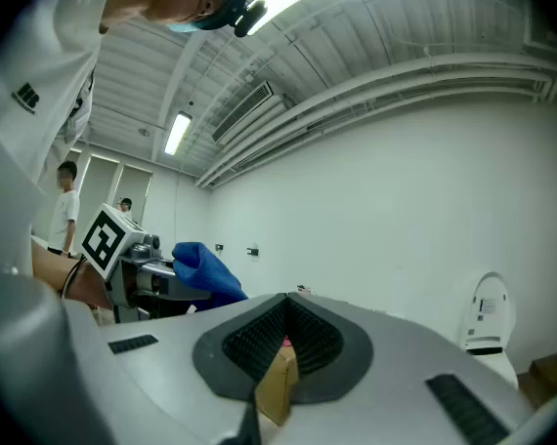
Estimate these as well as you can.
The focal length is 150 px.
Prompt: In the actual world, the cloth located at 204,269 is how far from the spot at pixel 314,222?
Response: 1.51 metres

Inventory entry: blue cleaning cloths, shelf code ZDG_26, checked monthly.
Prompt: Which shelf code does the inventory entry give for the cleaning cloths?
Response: ZDG_26

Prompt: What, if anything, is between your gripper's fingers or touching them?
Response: A tan, block-like object, apparently

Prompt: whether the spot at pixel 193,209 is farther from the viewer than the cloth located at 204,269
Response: yes

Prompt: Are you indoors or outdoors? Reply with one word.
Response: Indoors

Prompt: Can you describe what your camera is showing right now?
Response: A wide-angle view of a white-walled room with pipes along the ceiling, a person in white close by on the left next to a hand-held device with a black-and-white marker, a blue cloth, other people in the background and a white toilet-like object on the right.

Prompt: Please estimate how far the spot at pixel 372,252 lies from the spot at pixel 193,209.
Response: 4.03 metres

